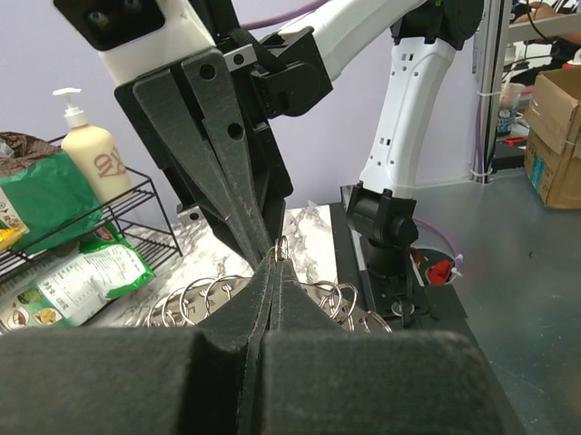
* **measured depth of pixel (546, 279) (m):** 0.496
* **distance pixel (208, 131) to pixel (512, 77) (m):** 1.348
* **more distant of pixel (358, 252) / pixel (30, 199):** pixel (358, 252)
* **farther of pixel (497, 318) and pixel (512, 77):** pixel (512, 77)
